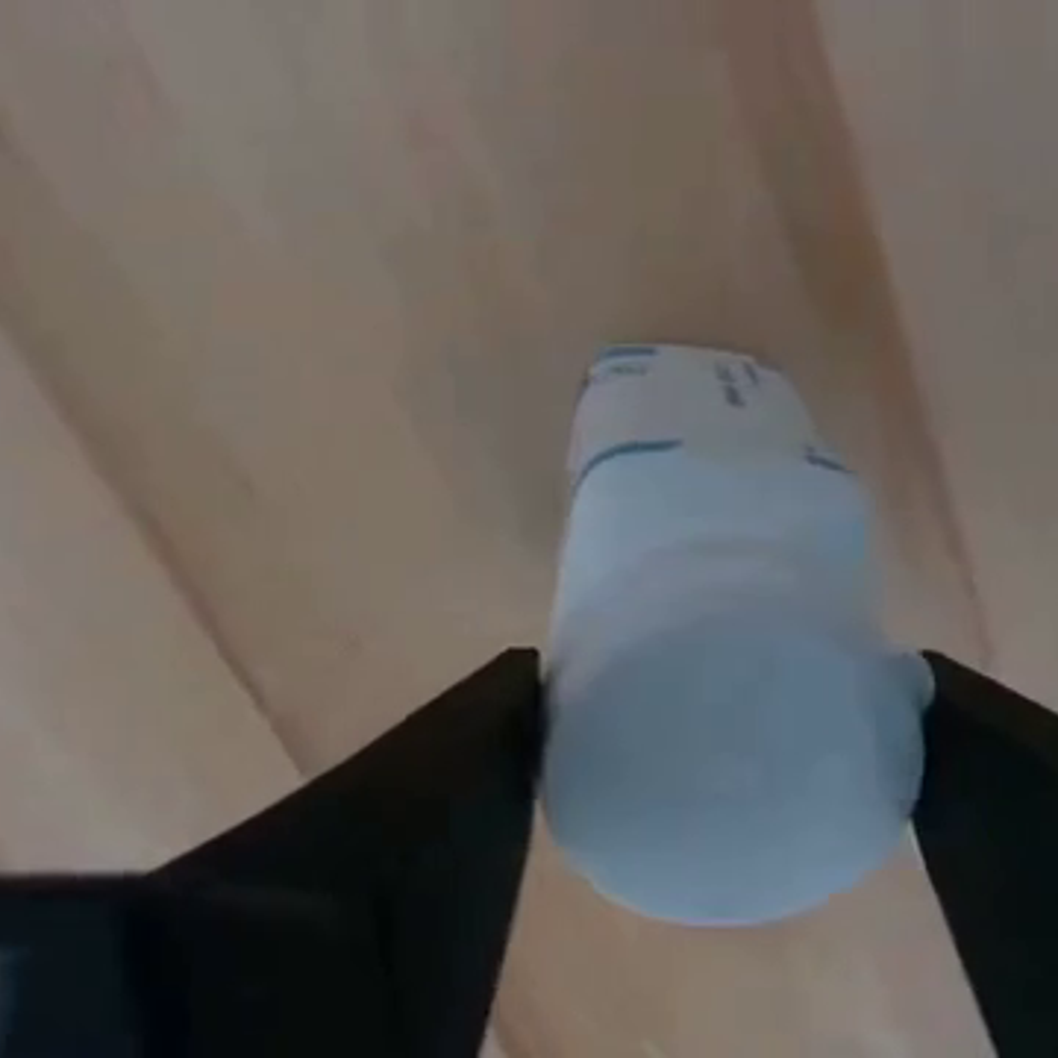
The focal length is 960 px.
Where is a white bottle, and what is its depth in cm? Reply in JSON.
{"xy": [736, 695], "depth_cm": 8.9}
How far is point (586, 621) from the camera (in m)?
0.093
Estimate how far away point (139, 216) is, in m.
0.150
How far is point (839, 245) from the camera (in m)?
0.159
